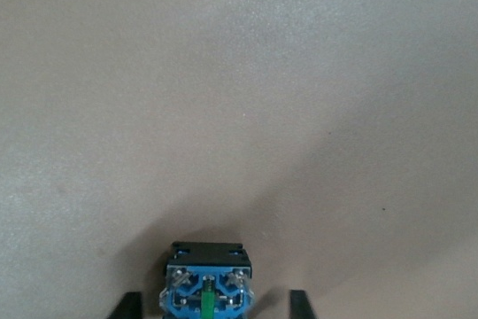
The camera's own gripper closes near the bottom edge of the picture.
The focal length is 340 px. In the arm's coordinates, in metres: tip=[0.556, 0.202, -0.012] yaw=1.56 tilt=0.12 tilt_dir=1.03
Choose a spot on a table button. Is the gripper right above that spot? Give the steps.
Table button: pixel (207, 300)
Spot straight below the gripper: (216, 305)
Error right in the image ≈ -0.004 m
Error up in the image ≈ 0.020 m
Image right, in the arm's axes = (cos(yaw), sin(yaw)) = (cos(1.56), sin(1.56)) = (0.011, 1.000)
Image up, in the arm's axes = (-sin(yaw), cos(yaw)) = (-1.000, 0.011)
Move = error right × image right + error up × image up = -0.004 × (0.011, 1.000) + 0.020 × (-1.000, 0.011) = (-0.020, -0.004) m
New position = tip + move = (0.556, 0.202) + (-0.020, -0.004) = (0.536, 0.198) m
Distance to move = √((-0.020)² + (-0.004)²) = 0.02040 m
Lined up (within 0.02 m)? 0.02040 ≥ 0.02, so no
